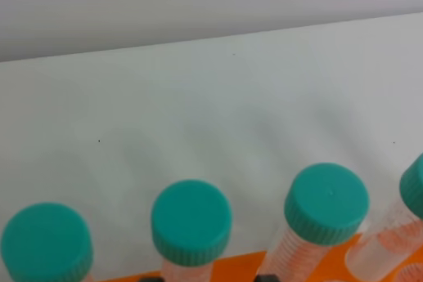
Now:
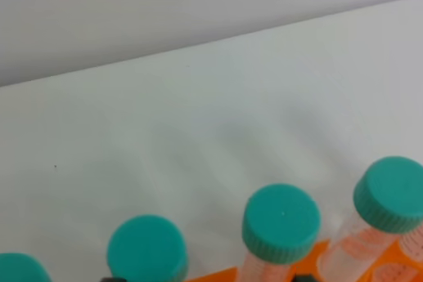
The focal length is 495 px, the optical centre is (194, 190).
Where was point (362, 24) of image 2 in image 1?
[396, 31]
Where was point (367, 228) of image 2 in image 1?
[409, 220]
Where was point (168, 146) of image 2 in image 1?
[194, 131]
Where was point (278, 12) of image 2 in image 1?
[314, 10]
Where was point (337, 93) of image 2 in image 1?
[367, 96]
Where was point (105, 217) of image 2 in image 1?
[125, 194]
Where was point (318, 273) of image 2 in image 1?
[345, 265]
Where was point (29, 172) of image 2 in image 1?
[53, 142]
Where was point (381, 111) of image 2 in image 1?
[410, 118]
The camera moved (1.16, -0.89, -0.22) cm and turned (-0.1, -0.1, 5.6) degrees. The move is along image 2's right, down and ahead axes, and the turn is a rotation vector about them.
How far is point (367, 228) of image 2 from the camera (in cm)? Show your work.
Same point in image 1: (409, 220)
Lens distortion: small
Corrected for the turn = (409, 220) rotated by (0.1, 0.1, -5.6) degrees = (412, 198)
Shift in x = 412 - 367 = 45 px
Pixels from centre = 412 - 194 = 218 px
Depth = (focal length * move right - pixels from centre * move ahead) / shift = (495 * 1.16 - 218 * (-0.22)) / 45 = (574.2 - (-47.96)) / 45 = 622.16 / 45 = 13.8 cm
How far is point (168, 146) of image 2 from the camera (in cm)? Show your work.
Same point in image 1: (194, 131)
Lens distortion: small
Corrected for the turn = (194, 131) rotated by (0.1, 0.1, -5.6) degrees = (189, 130)
Shift in x = 189 - 168 = 21 px
Pixels from centre = 189 - 194 = -5 px
Depth = (focal length * move right - pixels from centre * move ahead) / shift = (495 * 1.16 - (-5) * (-0.22)) / 21 = (574.2 - 1.1) / 21 = 573.1 / 21 = 27.3 cm
